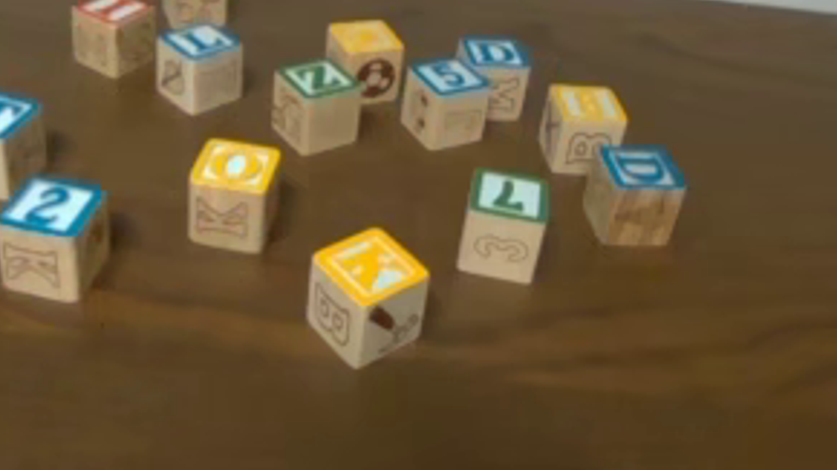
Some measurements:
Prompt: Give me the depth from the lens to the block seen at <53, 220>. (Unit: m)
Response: 0.320

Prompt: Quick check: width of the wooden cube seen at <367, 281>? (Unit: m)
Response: 0.045

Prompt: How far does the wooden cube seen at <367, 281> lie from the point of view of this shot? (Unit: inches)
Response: 12.2

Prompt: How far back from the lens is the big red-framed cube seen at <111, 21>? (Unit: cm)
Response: 44.7

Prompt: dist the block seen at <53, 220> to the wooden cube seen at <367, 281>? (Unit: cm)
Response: 11.0

